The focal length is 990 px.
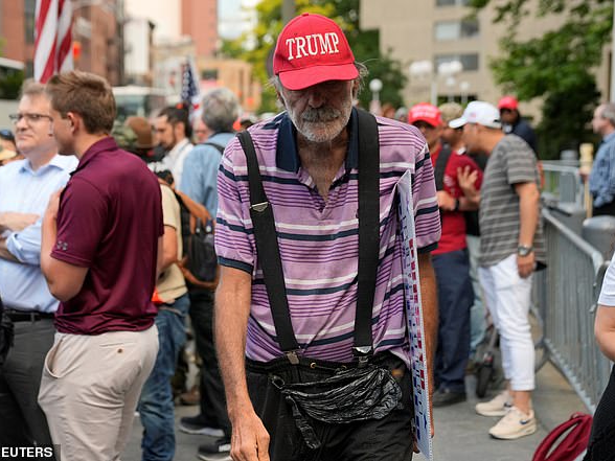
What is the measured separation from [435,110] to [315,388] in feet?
15.4

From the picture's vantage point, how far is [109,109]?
424cm

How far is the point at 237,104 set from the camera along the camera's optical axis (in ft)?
23.5

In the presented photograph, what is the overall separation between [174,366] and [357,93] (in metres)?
3.16

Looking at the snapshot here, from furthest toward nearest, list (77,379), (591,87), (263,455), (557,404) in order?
(591,87)
(557,404)
(77,379)
(263,455)

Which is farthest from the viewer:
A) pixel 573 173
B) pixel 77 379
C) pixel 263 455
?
pixel 573 173

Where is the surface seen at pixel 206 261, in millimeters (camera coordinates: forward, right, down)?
(6139, -626, 195)

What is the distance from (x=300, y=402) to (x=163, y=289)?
287 cm

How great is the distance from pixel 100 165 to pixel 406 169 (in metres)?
1.53

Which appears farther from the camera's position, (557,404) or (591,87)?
(591,87)

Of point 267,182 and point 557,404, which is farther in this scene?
point 557,404

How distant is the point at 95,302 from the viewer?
402cm

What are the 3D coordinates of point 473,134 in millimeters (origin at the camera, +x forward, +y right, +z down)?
(6795, 1137, -660)

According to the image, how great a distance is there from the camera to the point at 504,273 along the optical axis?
6393 millimetres

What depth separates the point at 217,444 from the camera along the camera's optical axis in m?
6.15

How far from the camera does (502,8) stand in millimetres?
33764

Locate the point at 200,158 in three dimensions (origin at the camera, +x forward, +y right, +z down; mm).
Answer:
(6588, -713, -480)

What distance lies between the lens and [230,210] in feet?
9.95

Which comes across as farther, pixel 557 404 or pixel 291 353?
pixel 557 404

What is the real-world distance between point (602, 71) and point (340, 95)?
4870cm

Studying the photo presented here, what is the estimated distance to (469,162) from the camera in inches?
282

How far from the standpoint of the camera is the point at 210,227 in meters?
6.18

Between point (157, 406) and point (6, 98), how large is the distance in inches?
707
